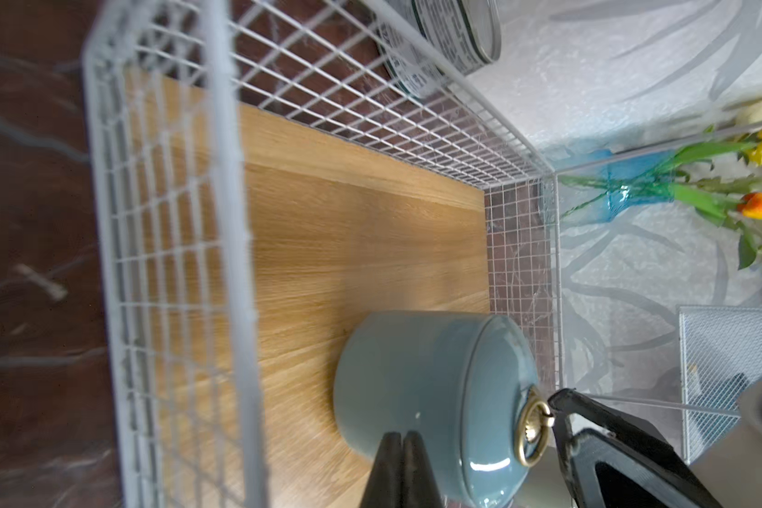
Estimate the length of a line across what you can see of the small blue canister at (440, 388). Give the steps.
Physical size ≈ 8.9 cm
Opposite edges: (347, 342), (522, 429)
Apparent size = √((522 − 347)² + (429 − 342)²) = 195 px
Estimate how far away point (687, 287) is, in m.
0.600
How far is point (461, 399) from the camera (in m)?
0.117
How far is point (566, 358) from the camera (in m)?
0.729
